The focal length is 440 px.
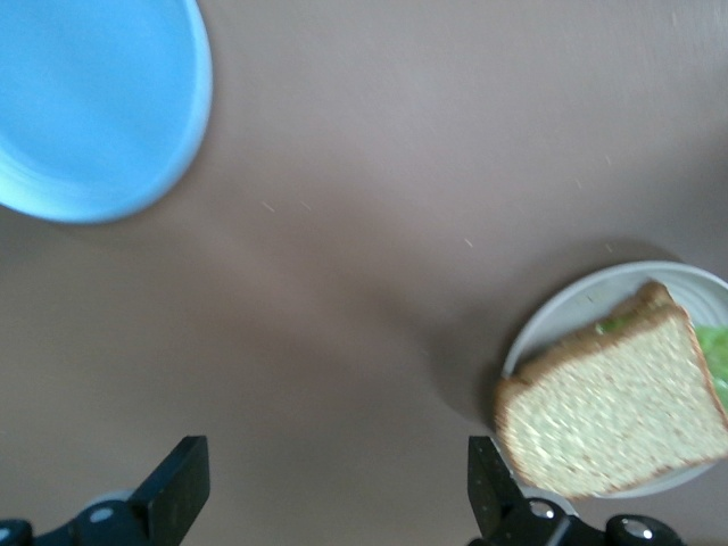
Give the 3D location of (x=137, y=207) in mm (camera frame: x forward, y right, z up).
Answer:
(292, -153, 47)

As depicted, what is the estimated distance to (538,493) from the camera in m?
0.331

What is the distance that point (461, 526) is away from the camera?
0.402 m

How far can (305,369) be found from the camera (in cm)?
35.5

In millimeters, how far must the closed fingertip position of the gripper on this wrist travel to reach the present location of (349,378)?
194

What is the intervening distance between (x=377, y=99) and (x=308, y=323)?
17.1 centimetres

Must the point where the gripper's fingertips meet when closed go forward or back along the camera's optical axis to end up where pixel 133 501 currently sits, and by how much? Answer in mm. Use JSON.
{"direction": "back", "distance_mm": 50}

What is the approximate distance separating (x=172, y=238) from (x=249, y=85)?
0.122 metres

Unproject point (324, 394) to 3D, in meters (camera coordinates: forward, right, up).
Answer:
(0.362, -0.035, -0.096)

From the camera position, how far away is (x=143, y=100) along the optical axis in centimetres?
28.5

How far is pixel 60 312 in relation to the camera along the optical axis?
34.0cm

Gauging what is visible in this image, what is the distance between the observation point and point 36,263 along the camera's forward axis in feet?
1.076

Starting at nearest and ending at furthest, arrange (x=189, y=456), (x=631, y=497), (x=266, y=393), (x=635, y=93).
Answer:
(x=189, y=456) → (x=635, y=93) → (x=266, y=393) → (x=631, y=497)

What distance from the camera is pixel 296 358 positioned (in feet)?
1.157

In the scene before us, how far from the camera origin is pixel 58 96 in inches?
11.30

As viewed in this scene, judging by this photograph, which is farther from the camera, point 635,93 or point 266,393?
point 266,393

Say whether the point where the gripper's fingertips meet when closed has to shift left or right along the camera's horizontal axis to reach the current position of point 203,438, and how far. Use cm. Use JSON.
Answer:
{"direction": "left", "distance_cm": 4.4}

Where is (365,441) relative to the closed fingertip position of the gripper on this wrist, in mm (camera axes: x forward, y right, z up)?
(211, 9, -78)

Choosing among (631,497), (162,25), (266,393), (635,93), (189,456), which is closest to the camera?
(189,456)

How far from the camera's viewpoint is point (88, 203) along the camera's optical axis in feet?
0.962

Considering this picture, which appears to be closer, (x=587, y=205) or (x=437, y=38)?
(x=437, y=38)

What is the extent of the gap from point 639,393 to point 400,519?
0.232 meters

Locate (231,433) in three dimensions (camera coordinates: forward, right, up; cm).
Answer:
(37.3, -11.6, -13.3)

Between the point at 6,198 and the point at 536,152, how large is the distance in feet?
1.179

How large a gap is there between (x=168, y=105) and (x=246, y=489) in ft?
1.048

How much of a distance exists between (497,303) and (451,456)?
0.144m

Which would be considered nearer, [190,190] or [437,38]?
[437,38]
